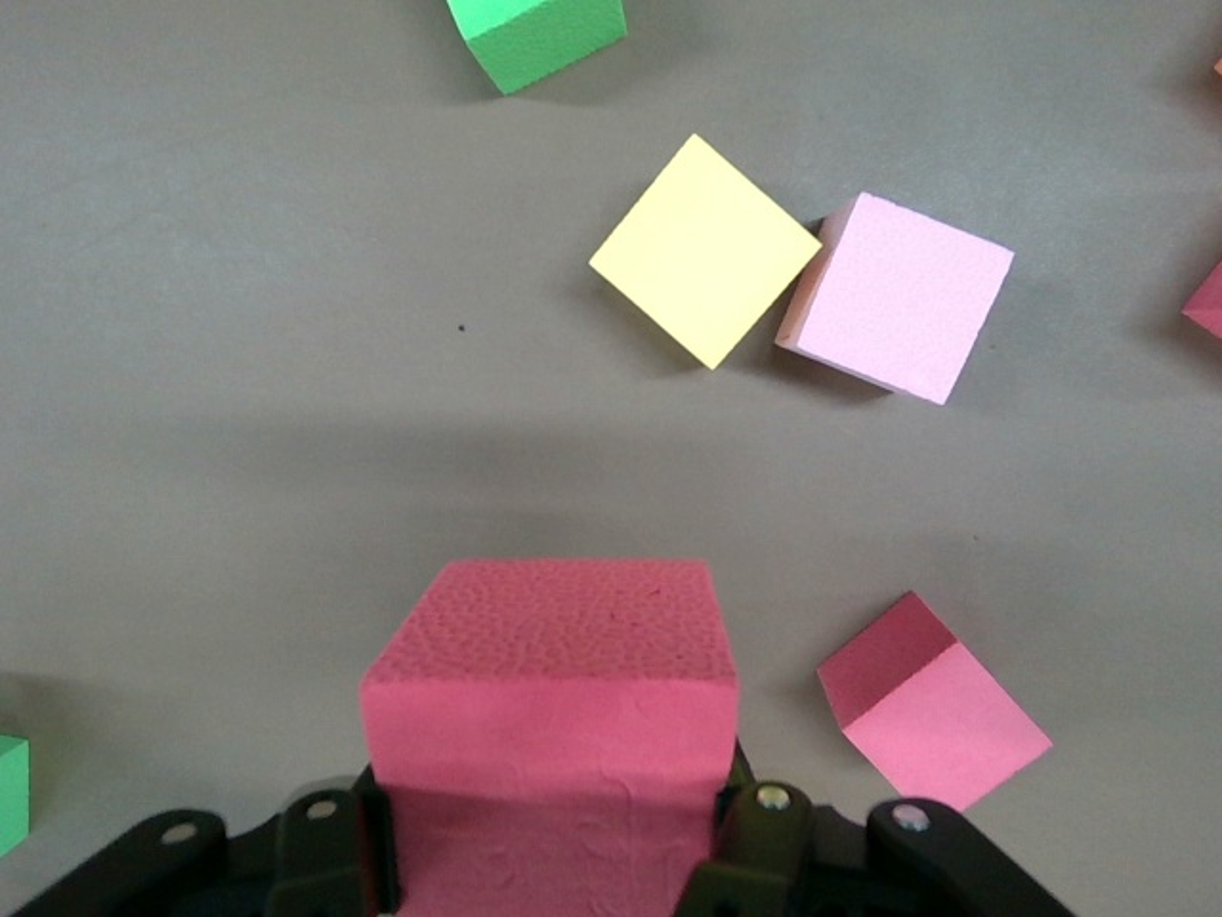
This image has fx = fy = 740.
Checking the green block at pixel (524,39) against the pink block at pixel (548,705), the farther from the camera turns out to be the green block.
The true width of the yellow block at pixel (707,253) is 6 centimeters.
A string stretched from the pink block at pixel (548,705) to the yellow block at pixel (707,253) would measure 20 centimeters.
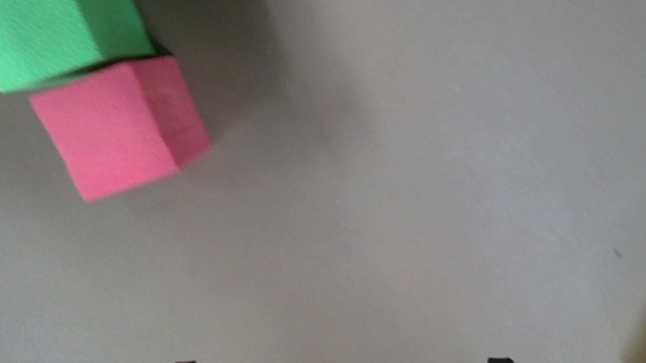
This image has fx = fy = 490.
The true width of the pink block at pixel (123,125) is 8 centimeters.
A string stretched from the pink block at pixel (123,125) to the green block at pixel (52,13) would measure 6 centimeters.
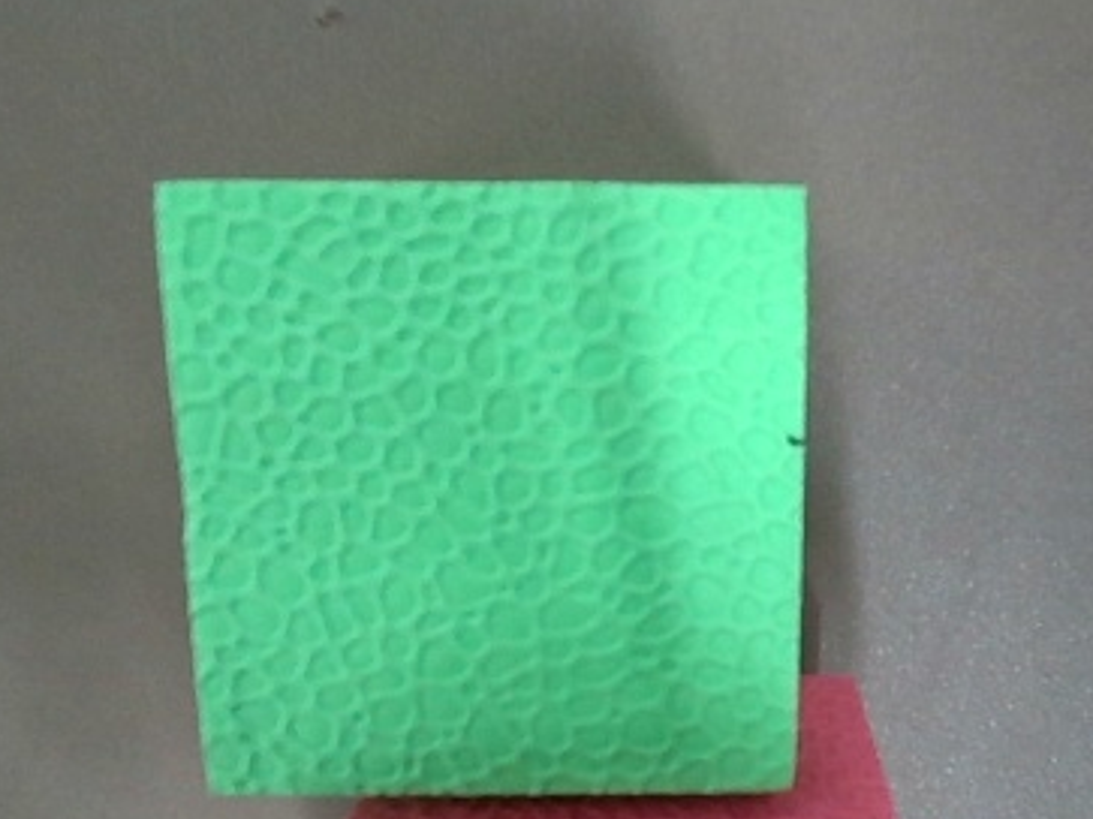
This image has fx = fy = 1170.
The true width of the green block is 6 centimeters.
